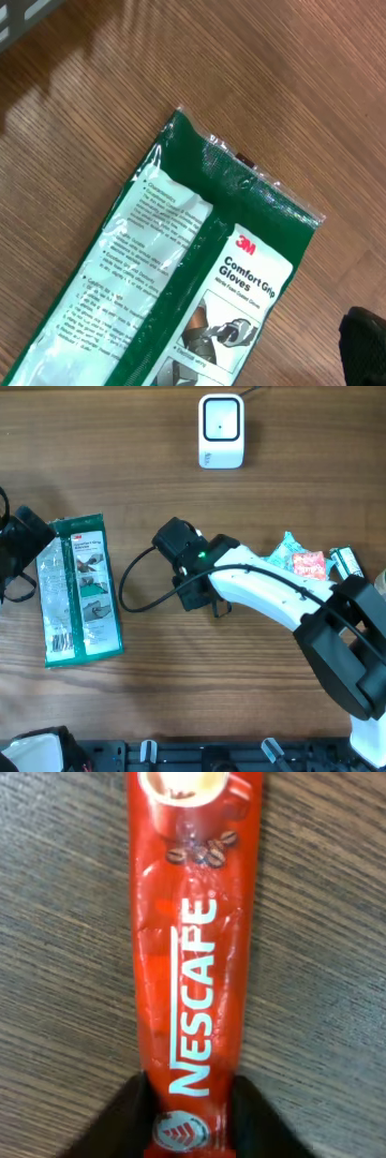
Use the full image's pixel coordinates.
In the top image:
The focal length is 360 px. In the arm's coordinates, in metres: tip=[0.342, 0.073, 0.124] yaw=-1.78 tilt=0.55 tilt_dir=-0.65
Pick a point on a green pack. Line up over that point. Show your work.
Green pack: pixel (188, 279)
Where the gripper would land: (102, 265)
Offset right in the picture ≈ 0.054 m
Offset up in the picture ≈ -0.010 m
Picture right, in the arm's axes = (cos(yaw), sin(yaw)) = (cos(-1.78), sin(-1.78)) = (-0.208, -0.978)
Picture up, in the arm's axes = (-sin(yaw), cos(yaw)) = (0.978, -0.208)
Move = offset right × picture right + offset up × picture up = 0.054 × (-0.208, -0.978) + (-0.010) × (0.978, -0.208) = (-0.021, -0.051) m
Goal = tip + move = (0.342, 0.073) + (-0.021, -0.051) = (0.321, 0.022) m
Distance to move = √((-0.021)² + (-0.051)²) = 0.055 m
Lined up already (within 0.02 m)? 0.055 ≥ 0.02, so no
